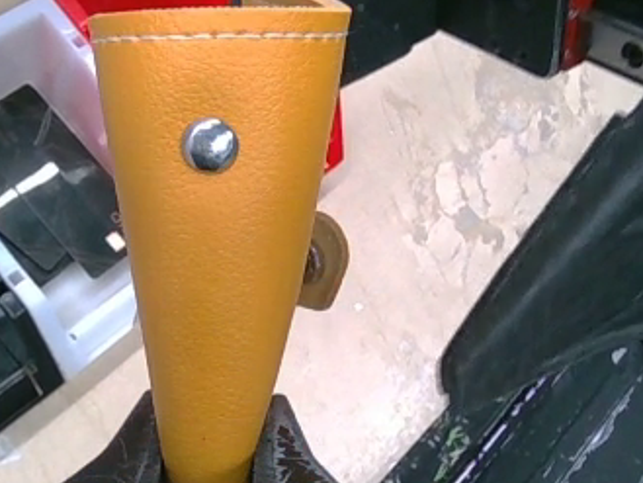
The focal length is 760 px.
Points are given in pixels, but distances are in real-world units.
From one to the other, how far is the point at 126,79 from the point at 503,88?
60.8 cm

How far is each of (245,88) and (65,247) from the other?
0.39m

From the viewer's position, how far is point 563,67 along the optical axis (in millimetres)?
184

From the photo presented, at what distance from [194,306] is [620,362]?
595 mm

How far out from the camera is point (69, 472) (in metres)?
0.43

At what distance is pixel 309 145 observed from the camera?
0.10 m

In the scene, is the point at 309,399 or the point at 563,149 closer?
the point at 309,399

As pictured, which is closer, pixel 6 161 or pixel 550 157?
pixel 6 161

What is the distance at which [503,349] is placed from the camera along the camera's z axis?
0.11m

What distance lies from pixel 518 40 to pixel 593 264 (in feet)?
0.31

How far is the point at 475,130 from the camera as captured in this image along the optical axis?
0.64 m

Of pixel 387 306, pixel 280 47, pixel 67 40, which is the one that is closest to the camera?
pixel 280 47

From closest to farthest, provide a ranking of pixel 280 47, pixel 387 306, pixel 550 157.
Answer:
pixel 280 47 < pixel 387 306 < pixel 550 157

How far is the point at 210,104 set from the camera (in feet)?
0.29

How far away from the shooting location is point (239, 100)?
91mm

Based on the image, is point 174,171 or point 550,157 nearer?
point 174,171

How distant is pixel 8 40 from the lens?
421mm

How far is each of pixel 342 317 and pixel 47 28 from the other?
268 millimetres

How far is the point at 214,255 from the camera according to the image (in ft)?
0.31

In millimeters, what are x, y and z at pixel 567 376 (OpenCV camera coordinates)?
(191, 106, 601)

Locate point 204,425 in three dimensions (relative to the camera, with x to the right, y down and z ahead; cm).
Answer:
(-1.6, 2.5, 10.1)

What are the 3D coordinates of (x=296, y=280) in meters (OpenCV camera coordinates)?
(-0.004, 0.005, 0.105)

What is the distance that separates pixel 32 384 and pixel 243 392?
13.30 inches
